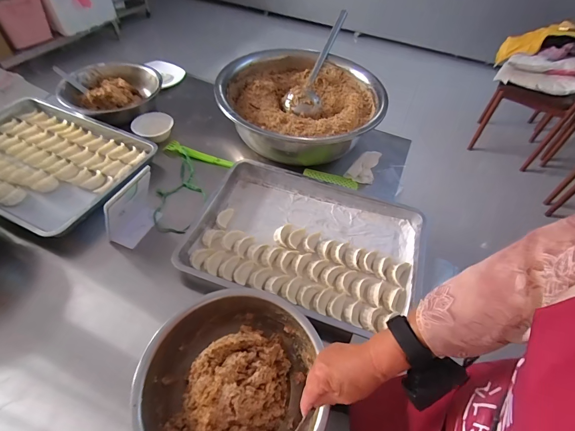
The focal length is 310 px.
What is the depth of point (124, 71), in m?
0.930
